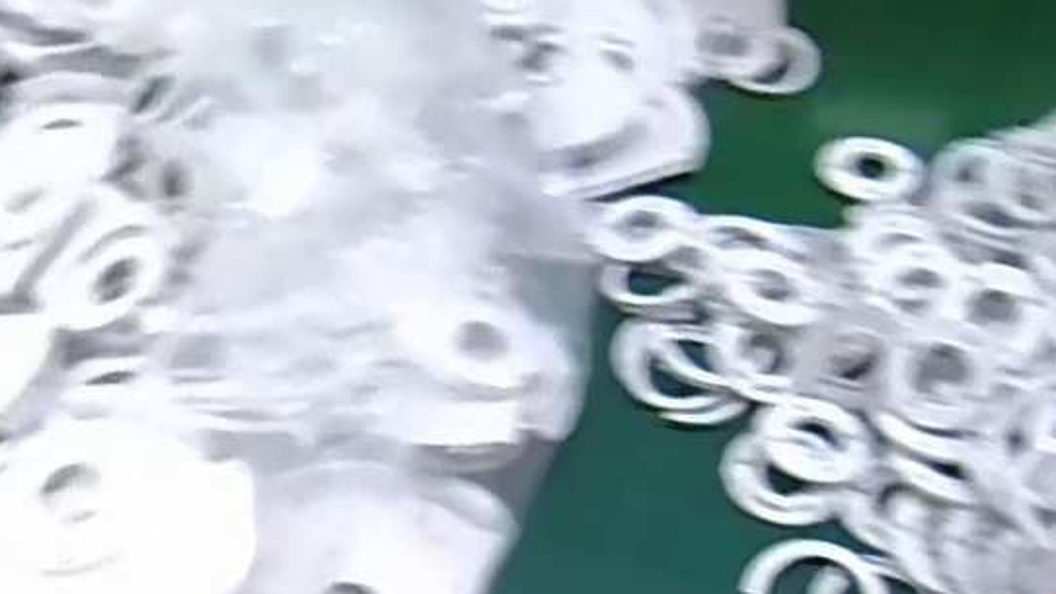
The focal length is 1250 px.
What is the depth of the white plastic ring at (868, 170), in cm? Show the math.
Edge pixels: (814, 167), (923, 174)
True size: about 5.2 cm
Apparent size = sqrt((923 - 814)^2 + (174 - 167)^2) = 109 px
Distance from the camera = focal length * true size / apparent size = 1250 * 5.2 / 109 = 59.6 cm
